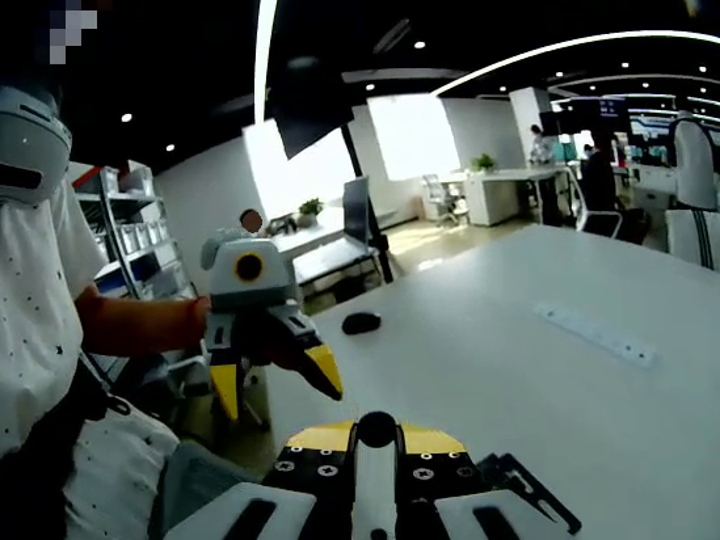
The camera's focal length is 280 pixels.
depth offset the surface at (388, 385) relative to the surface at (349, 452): 38.8 centimetres
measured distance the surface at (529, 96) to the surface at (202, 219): 652.9 centimetres
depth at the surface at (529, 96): 417.3 centimetres
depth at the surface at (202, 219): 370.3 centimetres
